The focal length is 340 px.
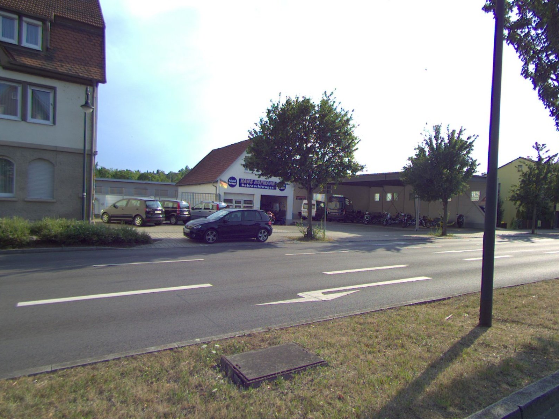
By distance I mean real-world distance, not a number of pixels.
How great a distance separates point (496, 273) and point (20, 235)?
46.1 ft

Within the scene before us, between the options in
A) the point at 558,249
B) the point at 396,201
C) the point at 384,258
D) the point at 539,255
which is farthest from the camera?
the point at 396,201

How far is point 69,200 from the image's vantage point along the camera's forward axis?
1480 centimetres

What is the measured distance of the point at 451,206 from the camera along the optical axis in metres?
39.8

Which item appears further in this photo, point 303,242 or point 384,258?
point 303,242

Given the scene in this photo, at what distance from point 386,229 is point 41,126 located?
21929mm

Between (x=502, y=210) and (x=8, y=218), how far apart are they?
55053 millimetres

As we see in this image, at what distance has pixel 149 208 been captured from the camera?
64.0 feet

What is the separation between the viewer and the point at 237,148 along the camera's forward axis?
32068mm

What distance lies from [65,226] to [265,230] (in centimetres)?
812

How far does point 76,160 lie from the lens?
14.9 m

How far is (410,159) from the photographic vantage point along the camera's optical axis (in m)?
23.6

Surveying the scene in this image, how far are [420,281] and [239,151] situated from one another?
2547cm

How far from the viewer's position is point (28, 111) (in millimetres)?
14126

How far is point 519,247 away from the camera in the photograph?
15627 millimetres

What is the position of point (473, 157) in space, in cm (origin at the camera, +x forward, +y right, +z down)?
(2507, 1396, -359)

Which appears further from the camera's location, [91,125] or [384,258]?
[91,125]

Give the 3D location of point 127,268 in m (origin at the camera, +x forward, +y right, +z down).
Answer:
(8.37, -3.73, 1.39)

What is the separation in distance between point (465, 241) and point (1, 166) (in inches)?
851

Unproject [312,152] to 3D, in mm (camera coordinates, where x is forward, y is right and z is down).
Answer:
(17728, 1698, -2834)

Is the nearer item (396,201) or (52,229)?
(52,229)

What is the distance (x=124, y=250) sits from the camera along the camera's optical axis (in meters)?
11.6

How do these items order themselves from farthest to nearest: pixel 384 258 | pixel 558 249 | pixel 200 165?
1. pixel 200 165
2. pixel 558 249
3. pixel 384 258
